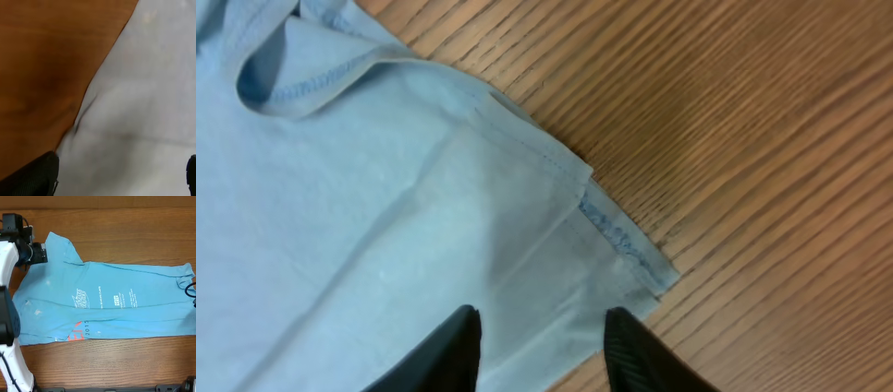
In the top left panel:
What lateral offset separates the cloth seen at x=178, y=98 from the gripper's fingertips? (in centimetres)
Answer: Right: 5.0 centimetres.
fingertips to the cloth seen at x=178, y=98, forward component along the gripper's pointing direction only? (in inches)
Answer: 3.0 inches.
